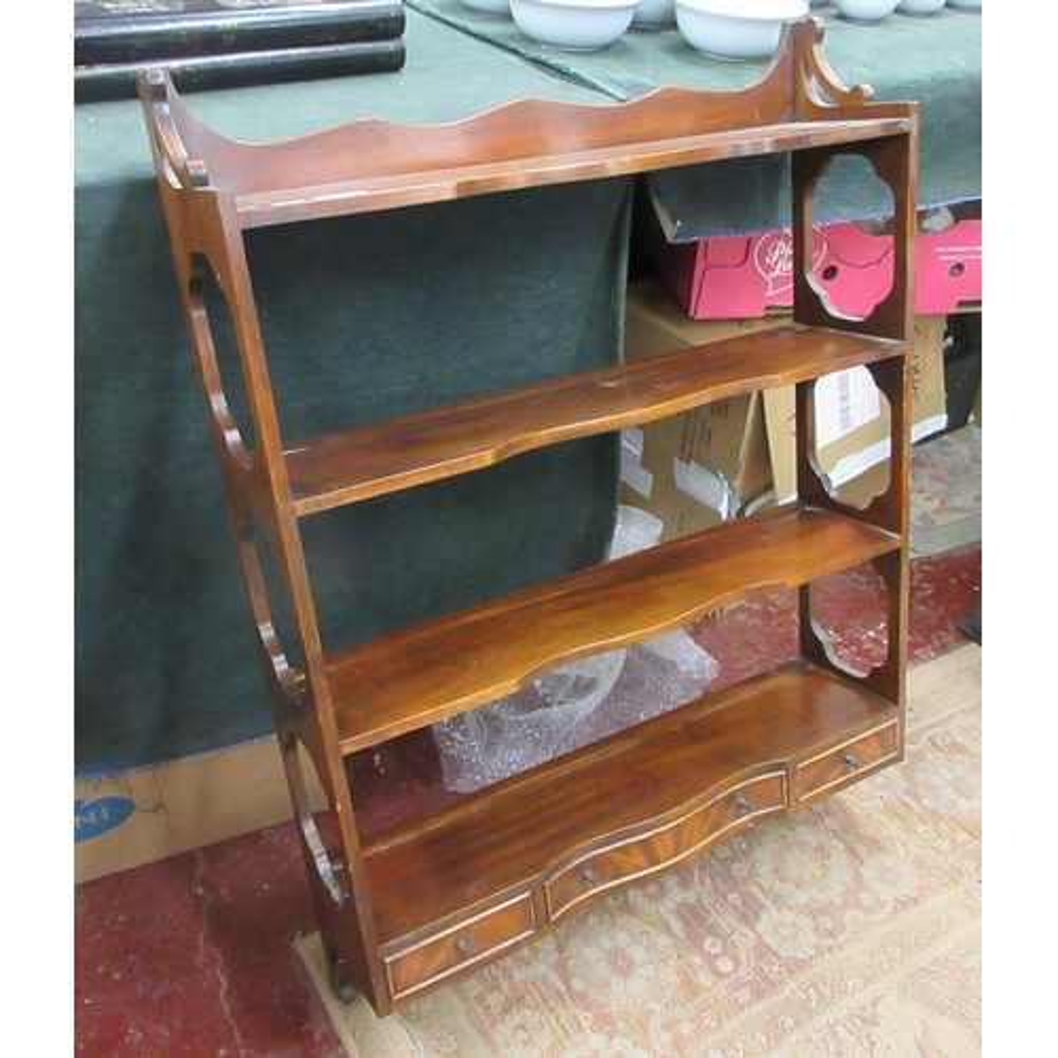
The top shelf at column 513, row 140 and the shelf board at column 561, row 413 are 28cm apart.
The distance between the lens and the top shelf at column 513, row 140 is 160cm.
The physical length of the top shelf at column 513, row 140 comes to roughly 73cm.
